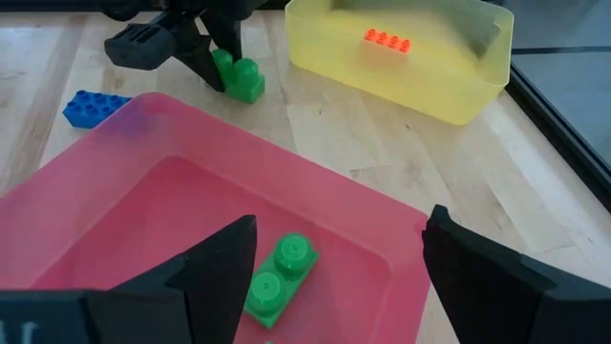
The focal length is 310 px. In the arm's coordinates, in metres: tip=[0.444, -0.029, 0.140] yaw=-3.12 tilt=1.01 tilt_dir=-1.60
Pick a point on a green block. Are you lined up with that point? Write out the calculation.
Green block: pixel (283, 271)
Going straight down, the gripper lands at: (305, 319)
Error right in the image ~ -0.018 m
Error up in the image ~ 0.024 m
Image right, in the arm's axes = (cos(yaw), sin(yaw)) = (cos(-3.12), sin(-3.12)) = (-1.000, -0.022)
Image up, in the arm's axes = (-sin(yaw), cos(yaw)) = (0.022, -1.000)
Move = error right * image right + error up * image up = -0.018 * (-1.000, -0.022) + 0.024 * (0.022, -1.000) = (0.019, -0.024) m
New position = tip + move = (0.444, -0.029) + (0.019, -0.024) = (0.463, -0.053) m
Length of the move = sqrt(0.019**2 + (-0.024)**2) = 0.031 m
Lined up (within 0.02 m)? 0.031 >= 0.02, so no
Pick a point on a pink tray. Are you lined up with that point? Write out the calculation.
Pink tray: pixel (166, 172)
Going straight down, the gripper lands at: (305, 319)
Error right in the image ~ -0.130 m
Error up in the image ~ 0.122 m
Image right, in the arm's axes = (cos(yaw), sin(yaw)) = (cos(-3.12), sin(-3.12)) = (-1.000, -0.022)
Image up, in the arm's axes = (-sin(yaw), cos(yaw)) = (0.022, -1.000)
Move = error right * image right + error up * image up = -0.130 * (-1.000, -0.022) + 0.122 * (0.022, -1.000) = (0.133, -0.119) m
New position = tip + move = (0.444, -0.029) + (0.133, -0.119) = (0.577, -0.148) m
Length of the move = sqrt(0.133**2 + (-0.119)**2) = 0.178 m
Lined up (within 0.02 m)? 0.178 >= 0.02, so no
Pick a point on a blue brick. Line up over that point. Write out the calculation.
Blue brick: pixel (90, 106)
Going straight down, the gripper lands at: (305, 319)
Error right in the image ~ -0.212 m
Error up in the image ~ 0.180 m
Image right, in the arm's axes = (cos(yaw), sin(yaw)) = (cos(-3.12), sin(-3.12)) = (-1.000, -0.022)
Image up, in the arm's axes = (-sin(yaw), cos(yaw)) = (0.022, -1.000)
Move = error right * image right + error up * image up = -0.212 * (-1.000, -0.022) + 0.180 * (0.022, -1.000) = (0.216, -0.175) m
New position = tip + move = (0.444, -0.029) + (0.216, -0.175) = (0.660, -0.204) m
Length of the move = sqrt(0.216**2 + (-0.175)**2) = 0.278 m
Lined up before moving (within 0.02 m)? 0.278 >= 0.02, so no
